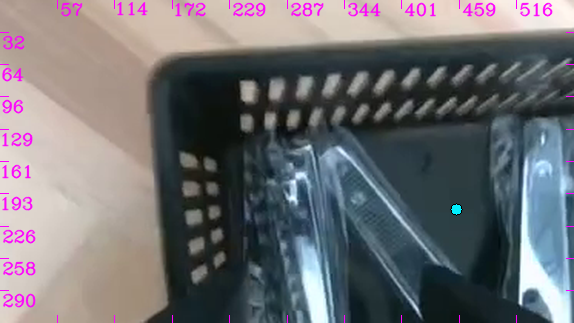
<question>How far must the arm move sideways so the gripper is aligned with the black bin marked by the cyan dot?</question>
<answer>right by 4.3 cm</answer>
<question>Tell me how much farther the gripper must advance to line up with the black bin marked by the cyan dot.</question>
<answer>around 6.0 cm</answer>
